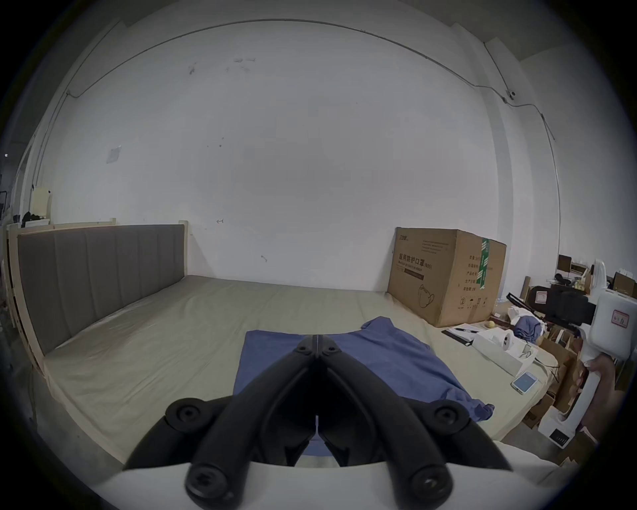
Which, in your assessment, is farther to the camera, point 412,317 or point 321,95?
point 321,95

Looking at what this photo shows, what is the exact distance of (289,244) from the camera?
48.97 inches

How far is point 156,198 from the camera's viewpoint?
1035 millimetres

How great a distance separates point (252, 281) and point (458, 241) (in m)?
1.26

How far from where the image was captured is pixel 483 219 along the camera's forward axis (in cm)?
144.7

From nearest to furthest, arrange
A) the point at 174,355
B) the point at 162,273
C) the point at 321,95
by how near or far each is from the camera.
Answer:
the point at 174,355, the point at 162,273, the point at 321,95

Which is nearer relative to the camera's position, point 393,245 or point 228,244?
point 228,244

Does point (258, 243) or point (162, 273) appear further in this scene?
point (258, 243)

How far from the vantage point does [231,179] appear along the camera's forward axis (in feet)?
3.69

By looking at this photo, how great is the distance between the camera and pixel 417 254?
3.430 ft

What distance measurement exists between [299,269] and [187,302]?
0.74 metres

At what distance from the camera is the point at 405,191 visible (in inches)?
50.82

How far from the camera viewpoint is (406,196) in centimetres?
129.8

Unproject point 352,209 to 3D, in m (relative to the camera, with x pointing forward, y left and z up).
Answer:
(1.263, -0.232, 0.323)

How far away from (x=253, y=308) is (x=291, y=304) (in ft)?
0.64

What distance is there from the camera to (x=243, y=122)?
42.04 inches

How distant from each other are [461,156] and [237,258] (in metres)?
2.17

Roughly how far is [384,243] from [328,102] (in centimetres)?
116.4

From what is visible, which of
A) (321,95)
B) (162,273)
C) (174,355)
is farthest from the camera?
(321,95)

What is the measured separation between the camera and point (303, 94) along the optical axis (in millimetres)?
1087

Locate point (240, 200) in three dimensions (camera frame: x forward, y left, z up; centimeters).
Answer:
(115.8, 52.5, 36.9)

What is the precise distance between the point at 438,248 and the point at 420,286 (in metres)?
0.25

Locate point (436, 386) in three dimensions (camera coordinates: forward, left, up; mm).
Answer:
(383, -337, -374)
